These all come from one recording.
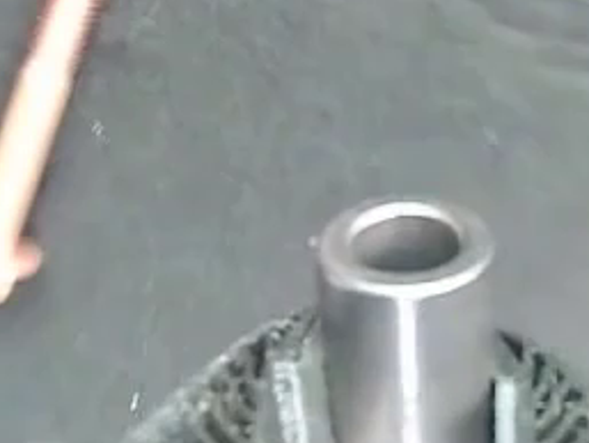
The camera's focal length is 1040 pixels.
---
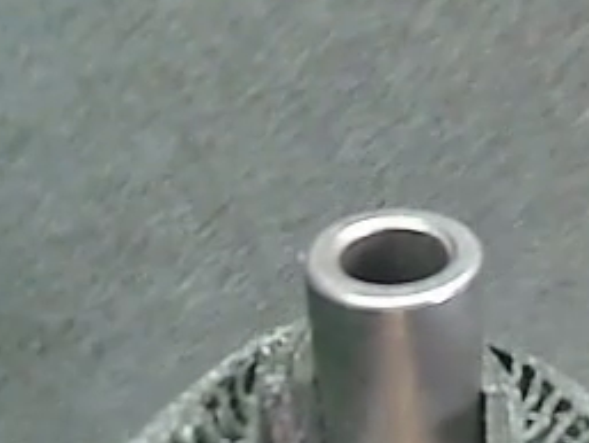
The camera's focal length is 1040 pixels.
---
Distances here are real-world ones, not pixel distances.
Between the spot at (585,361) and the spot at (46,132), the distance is 11 centimetres.
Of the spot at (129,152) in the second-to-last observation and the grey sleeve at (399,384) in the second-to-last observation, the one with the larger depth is the spot at (129,152) in the second-to-last observation.
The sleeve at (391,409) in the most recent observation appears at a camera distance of 11 centimetres.
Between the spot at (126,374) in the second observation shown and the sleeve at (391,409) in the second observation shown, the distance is 7 centimetres.
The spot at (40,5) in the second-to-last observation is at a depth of 21 centimetres.
